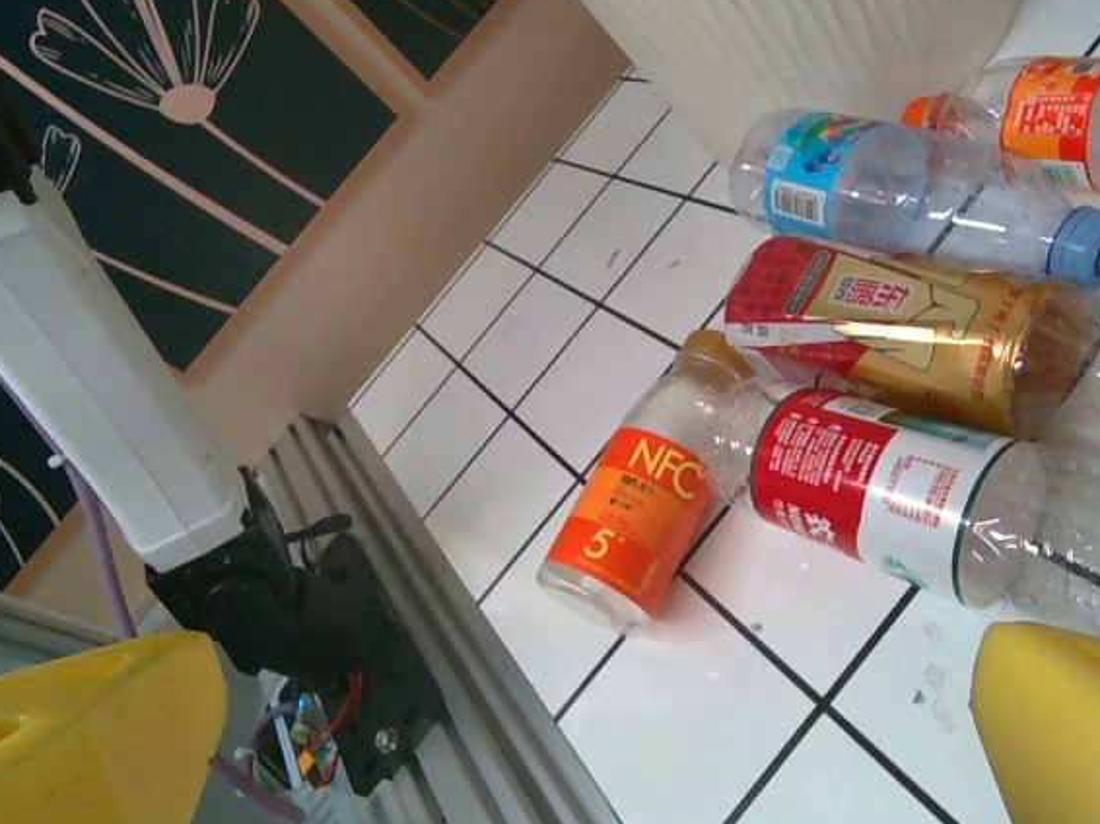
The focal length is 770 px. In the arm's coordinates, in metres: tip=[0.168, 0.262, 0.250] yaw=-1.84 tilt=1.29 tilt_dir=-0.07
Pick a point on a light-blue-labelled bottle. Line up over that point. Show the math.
Light-blue-labelled bottle: at (815, 173)
Spot straight below the gripper: below the picture
Offset right in the picture ≈ 0.028 m
Offset up in the picture ≈ 0.296 m
Picture right, in the arm's axes = (cos(yaw), sin(yaw)) = (cos(-1.84), sin(-1.84)) = (-0.266, -0.964)
Picture up, in the arm's axes = (-sin(yaw), cos(yaw)) = (0.964, -0.266)
Move = offset right × picture right + offset up × picture up = 0.028 × (-0.266, -0.964) + 0.296 × (0.964, -0.266) = (0.278, -0.106) m
Target = tip + move = (0.168, 0.262) + (0.278, -0.106) = (0.446, 0.156) m
Distance to move = √(0.278² + (-0.106)²) = 0.298 m
Already lined up (within 0.02 m)? 0.298 ≥ 0.02, so no
